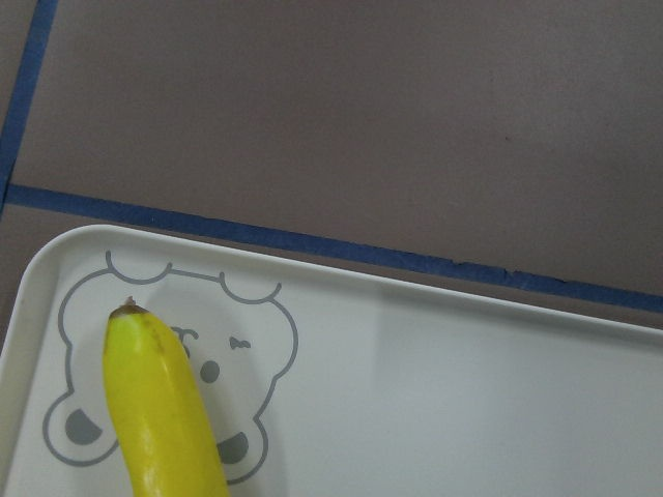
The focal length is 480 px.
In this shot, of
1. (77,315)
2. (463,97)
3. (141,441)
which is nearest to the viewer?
(141,441)

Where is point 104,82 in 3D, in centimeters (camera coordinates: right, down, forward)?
(-11.7, -8.7, 24.7)

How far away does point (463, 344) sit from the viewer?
0.842ft

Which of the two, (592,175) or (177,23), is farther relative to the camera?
(592,175)

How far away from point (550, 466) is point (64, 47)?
33.5 cm

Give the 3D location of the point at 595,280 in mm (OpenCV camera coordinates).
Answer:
(151, 17, 276)

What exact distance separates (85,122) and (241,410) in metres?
0.164

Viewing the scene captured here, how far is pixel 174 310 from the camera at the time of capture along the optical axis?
9.25 inches

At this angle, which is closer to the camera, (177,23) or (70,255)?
(70,255)

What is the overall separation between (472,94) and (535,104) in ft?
0.129

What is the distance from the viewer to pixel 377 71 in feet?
0.893

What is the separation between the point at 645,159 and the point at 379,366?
0.208 meters

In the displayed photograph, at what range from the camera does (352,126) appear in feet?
0.871

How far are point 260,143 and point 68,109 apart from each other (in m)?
0.097

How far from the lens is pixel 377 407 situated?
9.62 inches

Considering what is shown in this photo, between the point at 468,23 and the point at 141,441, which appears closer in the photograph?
the point at 141,441

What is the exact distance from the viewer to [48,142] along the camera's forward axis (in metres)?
0.238

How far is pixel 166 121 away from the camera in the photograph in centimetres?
24.9

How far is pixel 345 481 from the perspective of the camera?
0.775ft

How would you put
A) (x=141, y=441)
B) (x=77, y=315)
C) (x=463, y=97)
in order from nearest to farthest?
(x=141, y=441)
(x=77, y=315)
(x=463, y=97)

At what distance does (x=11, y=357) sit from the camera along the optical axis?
0.214m

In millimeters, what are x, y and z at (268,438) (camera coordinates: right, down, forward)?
(-31, 91, 234)

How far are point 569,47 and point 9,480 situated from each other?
37.8 centimetres
